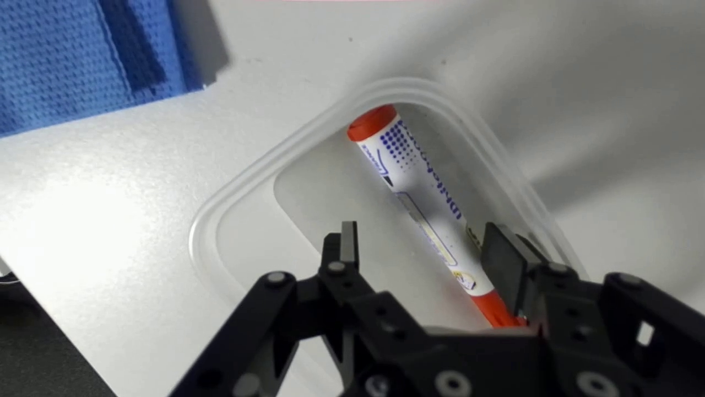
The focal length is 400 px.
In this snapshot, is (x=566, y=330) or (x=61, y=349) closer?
(x=566, y=330)

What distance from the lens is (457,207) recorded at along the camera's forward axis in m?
0.20

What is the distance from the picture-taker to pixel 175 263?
0.728 feet

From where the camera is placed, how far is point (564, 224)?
196 mm

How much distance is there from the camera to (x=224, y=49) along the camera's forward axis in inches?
6.65

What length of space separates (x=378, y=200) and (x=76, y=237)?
0.17 m

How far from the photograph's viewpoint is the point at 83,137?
0.19 m

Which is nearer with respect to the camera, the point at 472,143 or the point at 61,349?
the point at 472,143

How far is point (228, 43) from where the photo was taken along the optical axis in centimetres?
16.8

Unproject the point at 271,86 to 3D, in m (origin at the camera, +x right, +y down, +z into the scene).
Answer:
(-0.036, -0.049, 0.175)

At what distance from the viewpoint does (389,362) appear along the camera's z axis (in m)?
0.09

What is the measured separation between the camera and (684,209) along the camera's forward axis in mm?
188

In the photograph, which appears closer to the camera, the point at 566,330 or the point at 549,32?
the point at 566,330

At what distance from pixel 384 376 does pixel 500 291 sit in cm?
8.5

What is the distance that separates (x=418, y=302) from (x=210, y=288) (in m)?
0.12

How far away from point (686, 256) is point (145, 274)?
282mm

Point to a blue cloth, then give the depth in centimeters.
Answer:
(72,61), 16.7 centimeters

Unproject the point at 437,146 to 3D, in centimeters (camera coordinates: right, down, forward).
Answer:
(3.8, -2.4, 18.2)
